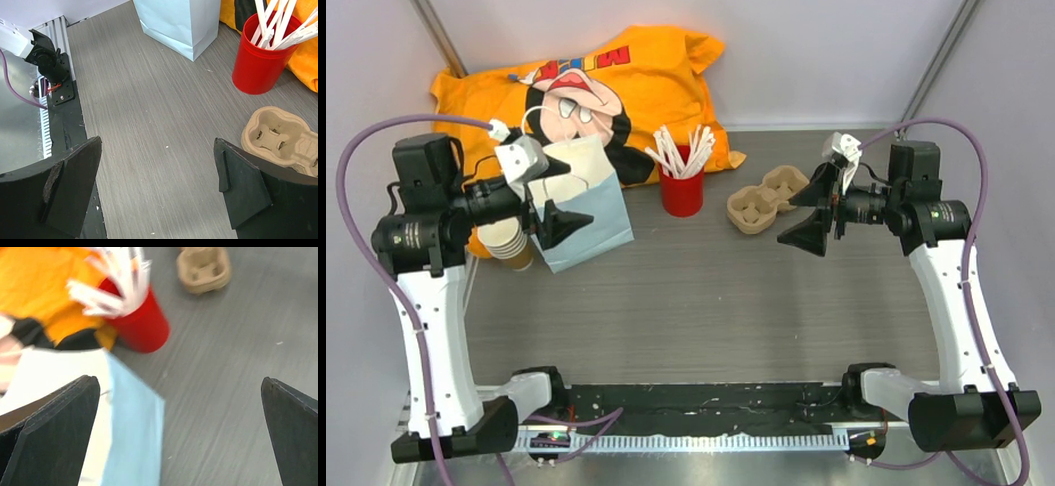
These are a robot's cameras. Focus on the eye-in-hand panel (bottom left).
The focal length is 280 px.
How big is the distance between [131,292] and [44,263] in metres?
0.164

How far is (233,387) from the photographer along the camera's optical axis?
0.545m

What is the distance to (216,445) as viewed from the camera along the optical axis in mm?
517

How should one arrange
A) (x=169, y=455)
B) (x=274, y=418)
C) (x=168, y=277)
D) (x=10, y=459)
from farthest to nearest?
(x=168, y=277) > (x=169, y=455) > (x=274, y=418) > (x=10, y=459)

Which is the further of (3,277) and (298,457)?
(3,277)

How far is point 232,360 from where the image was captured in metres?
0.564

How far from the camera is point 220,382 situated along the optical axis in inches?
21.86

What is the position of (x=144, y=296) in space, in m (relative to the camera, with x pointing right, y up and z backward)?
(-0.027, 0.129, -0.523)

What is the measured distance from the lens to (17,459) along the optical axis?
83mm

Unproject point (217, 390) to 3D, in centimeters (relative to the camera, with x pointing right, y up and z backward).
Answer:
(11.6, -4.6, -55.1)

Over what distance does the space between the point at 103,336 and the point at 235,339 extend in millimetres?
279

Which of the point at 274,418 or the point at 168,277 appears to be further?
the point at 168,277

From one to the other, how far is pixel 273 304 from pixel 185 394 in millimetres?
269

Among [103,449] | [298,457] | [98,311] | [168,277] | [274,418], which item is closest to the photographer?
[298,457]

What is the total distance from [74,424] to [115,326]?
0.417 metres

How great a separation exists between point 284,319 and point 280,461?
506 mm

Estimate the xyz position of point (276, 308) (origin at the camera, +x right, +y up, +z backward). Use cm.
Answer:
(24.9, 12.2, -57.5)

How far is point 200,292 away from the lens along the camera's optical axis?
1.935 ft

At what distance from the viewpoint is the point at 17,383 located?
0.359 meters

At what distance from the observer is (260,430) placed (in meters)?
0.504

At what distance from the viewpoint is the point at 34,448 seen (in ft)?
0.300

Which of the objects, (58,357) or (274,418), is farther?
(58,357)

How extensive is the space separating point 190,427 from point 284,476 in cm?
43.1
